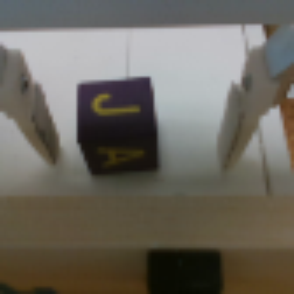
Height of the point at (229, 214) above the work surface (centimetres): 6.5
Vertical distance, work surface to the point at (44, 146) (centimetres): 1.8
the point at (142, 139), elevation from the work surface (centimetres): 3.1
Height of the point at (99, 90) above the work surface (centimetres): 3.4
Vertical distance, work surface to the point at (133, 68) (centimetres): 0.0
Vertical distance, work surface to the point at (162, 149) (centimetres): 0.0
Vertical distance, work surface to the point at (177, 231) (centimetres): 6.6
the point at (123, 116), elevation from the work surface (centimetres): 3.4
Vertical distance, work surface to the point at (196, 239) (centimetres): 6.5
